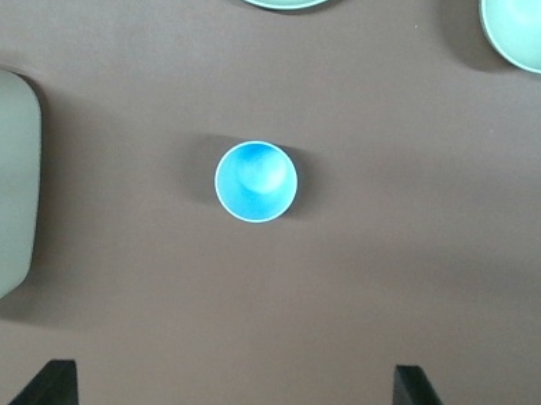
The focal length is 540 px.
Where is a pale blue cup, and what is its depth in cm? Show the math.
Pixel: (255, 181)
Endpoints: (215, 181), (296, 181)
Span in pixels = 296 - 215 = 81 px
True span ~ 8.3 cm
Distance = focal length * true span / span in pixels = 540 * 8.3 / 81 = 55.3 cm
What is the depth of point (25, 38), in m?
0.566
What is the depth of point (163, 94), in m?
0.572
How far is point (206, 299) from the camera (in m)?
0.617
